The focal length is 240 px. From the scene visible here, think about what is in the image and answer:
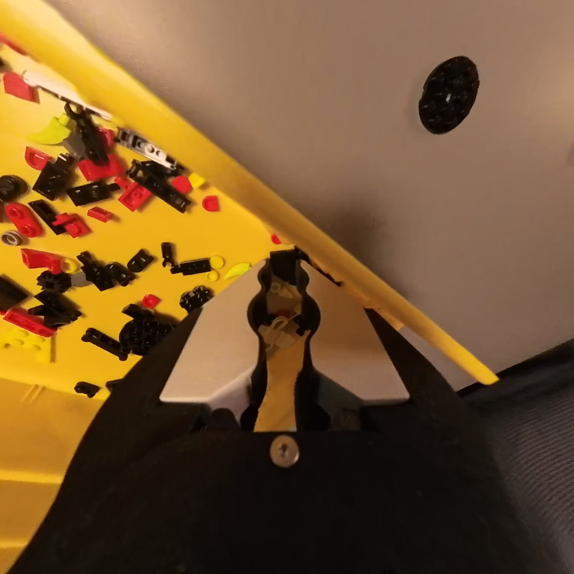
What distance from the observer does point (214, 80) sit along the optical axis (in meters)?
0.107

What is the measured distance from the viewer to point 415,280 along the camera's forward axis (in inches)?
7.50

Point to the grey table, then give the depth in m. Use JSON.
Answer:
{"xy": [372, 155], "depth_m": 0.137}

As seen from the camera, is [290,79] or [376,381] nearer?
[376,381]

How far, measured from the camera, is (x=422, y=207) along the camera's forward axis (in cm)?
16.0

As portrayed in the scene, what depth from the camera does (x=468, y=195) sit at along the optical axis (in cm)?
16.2

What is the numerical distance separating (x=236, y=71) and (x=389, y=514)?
0.512ft

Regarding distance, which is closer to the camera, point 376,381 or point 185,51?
point 376,381

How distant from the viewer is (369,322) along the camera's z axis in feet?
0.293

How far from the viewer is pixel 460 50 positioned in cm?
12.1

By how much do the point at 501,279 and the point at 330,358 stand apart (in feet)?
0.725

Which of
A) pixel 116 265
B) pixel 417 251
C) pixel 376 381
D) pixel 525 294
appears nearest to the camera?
pixel 376 381

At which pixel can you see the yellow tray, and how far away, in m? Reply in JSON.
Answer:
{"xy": [246, 176], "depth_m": 0.039}

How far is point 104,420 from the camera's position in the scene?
0.193ft

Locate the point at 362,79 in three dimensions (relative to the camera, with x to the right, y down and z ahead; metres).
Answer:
(0.037, -0.102, 0.119)

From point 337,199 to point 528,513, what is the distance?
1.174 feet

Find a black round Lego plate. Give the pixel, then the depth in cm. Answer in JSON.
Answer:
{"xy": [447, 94], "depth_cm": 12.7}

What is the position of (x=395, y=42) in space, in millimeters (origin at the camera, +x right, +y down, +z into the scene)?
(51, -116, 114)

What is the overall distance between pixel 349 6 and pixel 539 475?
410mm

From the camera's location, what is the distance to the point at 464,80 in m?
0.125
